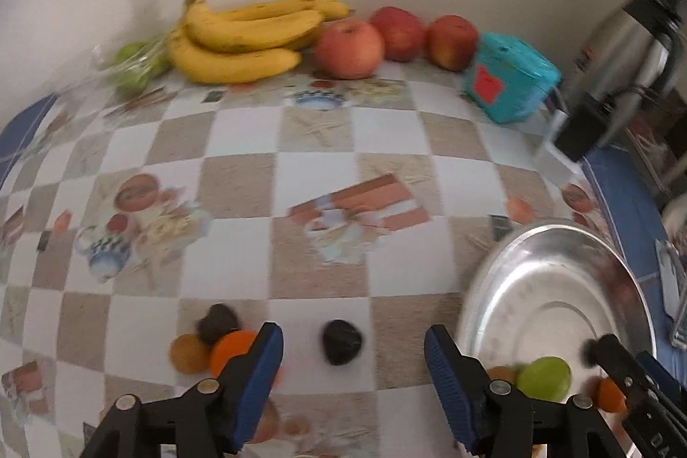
Query: From the camera's spot, on which side of the brownish fruit near (190, 352) should I tell someone to look for the dark fruit near (342, 341), right or left?
Result: right
Query: Which one is the better candidate to be covered up by placing the other over it, the teal box near (511, 76) or the dark fruit near (342, 341)?
Result: the dark fruit
Query: Looking from the camera, should the label 'the dark fruit near (342, 341) is on the left of the brownish fruit near (190, 352)' be rejected?
Result: yes
